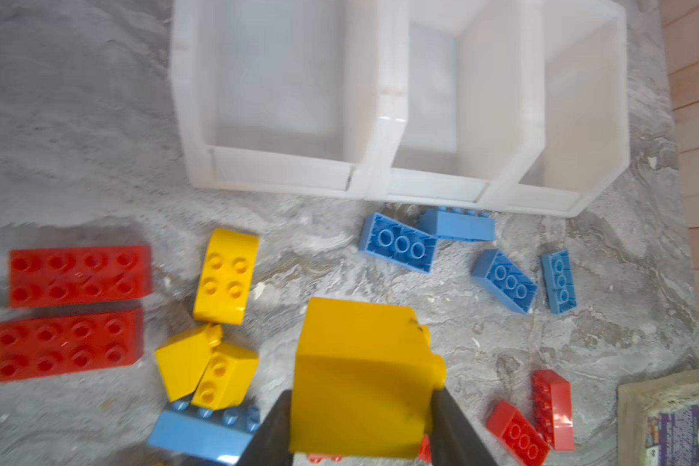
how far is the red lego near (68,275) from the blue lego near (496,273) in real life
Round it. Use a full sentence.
The direct distance between the blue lego near (496,273) and the red lego near (68,275) works out to 13 inches.
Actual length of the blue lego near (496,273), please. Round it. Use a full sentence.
The longest visible dimension of the blue lego near (496,273) is 3 inches.
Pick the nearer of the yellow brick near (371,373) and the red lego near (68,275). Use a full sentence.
Between the yellow brick near (371,373) and the red lego near (68,275), the one that comes first in depth is the yellow brick.
